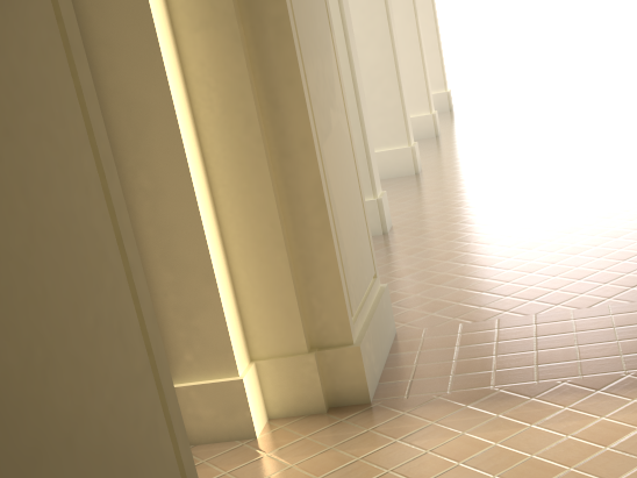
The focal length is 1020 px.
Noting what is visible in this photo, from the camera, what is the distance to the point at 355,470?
594 centimetres

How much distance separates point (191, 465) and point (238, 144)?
3.17 metres

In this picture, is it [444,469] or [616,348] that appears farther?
[616,348]

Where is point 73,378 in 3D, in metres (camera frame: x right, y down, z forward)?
(-0.72, 0.41, 3.05)

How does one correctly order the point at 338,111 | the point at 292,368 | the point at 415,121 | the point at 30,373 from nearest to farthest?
the point at 30,373, the point at 292,368, the point at 338,111, the point at 415,121

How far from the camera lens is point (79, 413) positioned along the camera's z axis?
120 inches

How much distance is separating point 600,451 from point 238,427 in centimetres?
243

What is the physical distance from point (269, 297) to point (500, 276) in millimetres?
3250

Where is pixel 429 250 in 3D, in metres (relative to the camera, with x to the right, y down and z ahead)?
(1.18, 0.12, 10.87)

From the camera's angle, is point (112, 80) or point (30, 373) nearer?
point (30, 373)

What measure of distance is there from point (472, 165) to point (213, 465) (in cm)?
991

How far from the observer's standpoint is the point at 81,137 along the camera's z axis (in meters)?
3.39

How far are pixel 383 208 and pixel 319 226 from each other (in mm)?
5317

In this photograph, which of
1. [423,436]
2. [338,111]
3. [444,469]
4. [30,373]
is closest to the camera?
[30,373]

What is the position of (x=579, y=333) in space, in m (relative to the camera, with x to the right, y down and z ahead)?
(1.95, 0.70, 7.48)

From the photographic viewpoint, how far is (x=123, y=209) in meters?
3.60

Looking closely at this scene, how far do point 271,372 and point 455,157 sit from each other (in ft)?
33.5

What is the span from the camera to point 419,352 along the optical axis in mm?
7753

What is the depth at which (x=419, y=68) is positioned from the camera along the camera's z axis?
1914 cm

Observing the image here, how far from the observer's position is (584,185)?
1263cm

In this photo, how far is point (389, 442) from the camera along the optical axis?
623cm

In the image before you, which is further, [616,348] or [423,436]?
[616,348]

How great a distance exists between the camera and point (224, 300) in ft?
21.8
